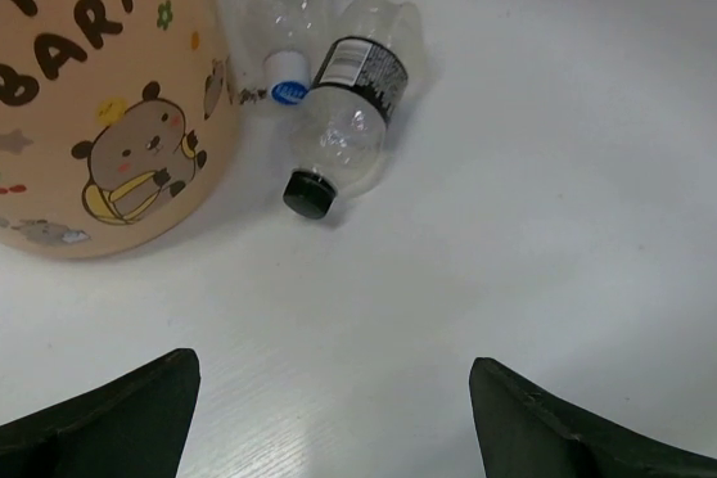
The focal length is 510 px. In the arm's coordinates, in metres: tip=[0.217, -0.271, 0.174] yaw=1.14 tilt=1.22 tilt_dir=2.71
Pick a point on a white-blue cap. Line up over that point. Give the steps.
White-blue cap: pixel (285, 91)
Going straight down, the gripper lands at: (342, 428)
Offset right in the image ~ -0.039 m
Offset up in the image ~ 0.215 m
Image right, in the arm's axes = (cos(yaw), sin(yaw)) = (cos(1.14), sin(1.14)) = (0.418, 0.909)
Image up, in the arm's axes = (-sin(yaw), cos(yaw)) = (-0.909, 0.418)
Move = offset right * image right + offset up * image up = -0.039 * (0.418, 0.909) + 0.215 * (-0.909, 0.418) = (-0.212, 0.054) m
New position = tip + move = (0.217, -0.271) + (-0.212, 0.054) = (0.005, -0.217) m
Distance to move = sqrt((-0.212)**2 + 0.054**2) = 0.219 m
Lined up to begin with (within 0.02 m)? 0.219 >= 0.02, so no
